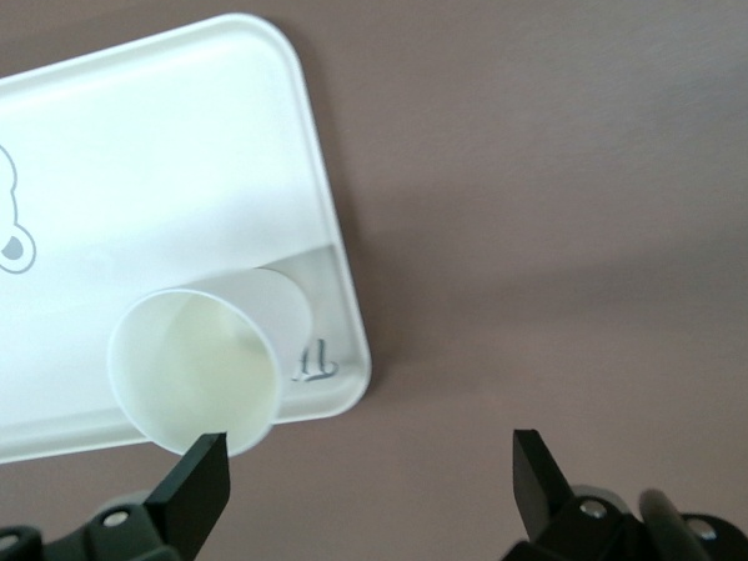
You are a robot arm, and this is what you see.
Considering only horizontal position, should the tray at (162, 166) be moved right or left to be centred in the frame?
right
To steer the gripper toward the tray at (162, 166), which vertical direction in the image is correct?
up
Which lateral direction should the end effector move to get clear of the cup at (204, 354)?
right
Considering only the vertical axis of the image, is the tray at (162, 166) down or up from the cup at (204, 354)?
up
